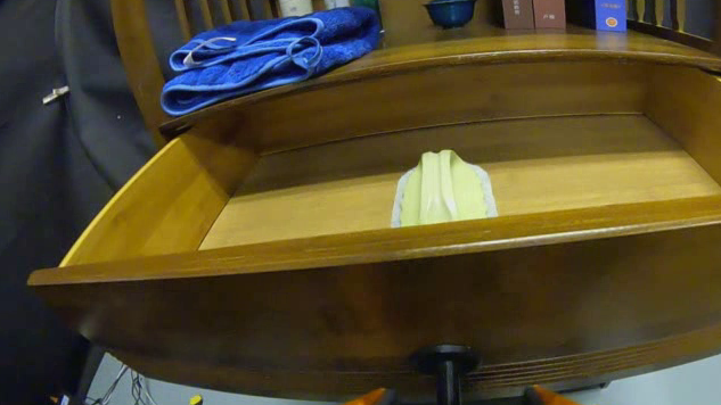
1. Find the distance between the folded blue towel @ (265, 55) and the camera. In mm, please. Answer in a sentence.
The range from the camera to the folded blue towel @ (265, 55) is 280 millimeters.
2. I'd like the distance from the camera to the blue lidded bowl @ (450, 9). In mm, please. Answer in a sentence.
From where the picture was taken, the blue lidded bowl @ (450, 9) is about 412 millimeters away.
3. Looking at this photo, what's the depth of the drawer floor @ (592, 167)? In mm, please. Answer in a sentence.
Measured from the camera, the drawer floor @ (592, 167) is 279 millimeters away.
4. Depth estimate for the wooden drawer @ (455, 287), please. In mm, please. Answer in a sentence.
From where the picture was taken, the wooden drawer @ (455, 287) is about 105 millimeters away.
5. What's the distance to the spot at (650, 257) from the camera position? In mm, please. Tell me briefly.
The camera depth at the spot at (650, 257) is 85 millimeters.
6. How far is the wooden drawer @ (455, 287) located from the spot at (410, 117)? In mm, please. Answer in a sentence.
The wooden drawer @ (455, 287) and the spot at (410, 117) are 338 millimeters apart.
